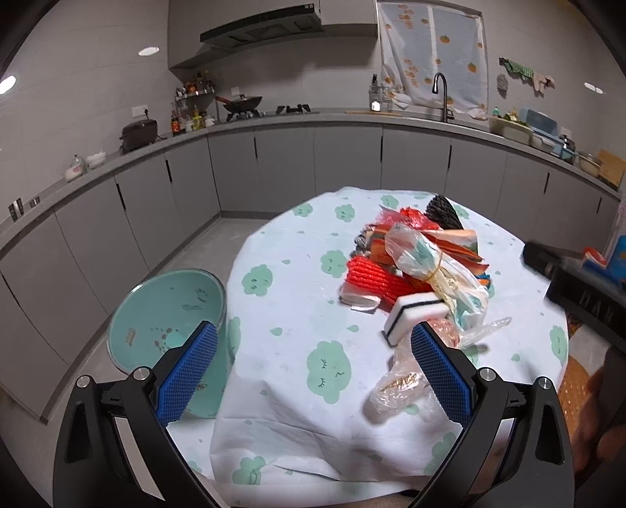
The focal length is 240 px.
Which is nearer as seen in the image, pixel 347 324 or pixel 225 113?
pixel 347 324

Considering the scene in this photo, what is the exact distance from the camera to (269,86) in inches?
66.56

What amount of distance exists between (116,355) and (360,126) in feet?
4.889

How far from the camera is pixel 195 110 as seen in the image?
1.768 meters

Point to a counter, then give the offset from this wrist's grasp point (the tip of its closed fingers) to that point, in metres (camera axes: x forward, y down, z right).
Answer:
[274, 121], offset (1.225, -0.899, -0.248)

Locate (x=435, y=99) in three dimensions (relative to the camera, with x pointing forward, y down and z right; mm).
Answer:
(1438, -1262, 976)

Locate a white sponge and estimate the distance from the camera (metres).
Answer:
[415, 313], 0.212 metres

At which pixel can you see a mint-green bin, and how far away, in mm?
(164, 321), 402 mm

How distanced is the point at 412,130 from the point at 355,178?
48.5 centimetres

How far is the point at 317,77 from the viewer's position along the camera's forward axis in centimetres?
157.2

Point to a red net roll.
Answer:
(372, 279)

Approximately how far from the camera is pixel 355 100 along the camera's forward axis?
5.327 feet

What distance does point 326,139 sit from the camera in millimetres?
1370

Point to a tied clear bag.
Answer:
(434, 270)

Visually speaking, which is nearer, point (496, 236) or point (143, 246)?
point (496, 236)

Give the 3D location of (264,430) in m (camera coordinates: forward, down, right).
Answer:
(0.197, 0.177, -0.050)

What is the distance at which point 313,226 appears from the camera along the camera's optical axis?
1.530 ft

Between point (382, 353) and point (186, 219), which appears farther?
point (186, 219)

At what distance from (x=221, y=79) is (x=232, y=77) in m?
0.133

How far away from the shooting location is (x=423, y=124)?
1143mm

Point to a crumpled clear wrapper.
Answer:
[403, 385]

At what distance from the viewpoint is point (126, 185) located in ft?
3.154

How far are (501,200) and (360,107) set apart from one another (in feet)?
4.194
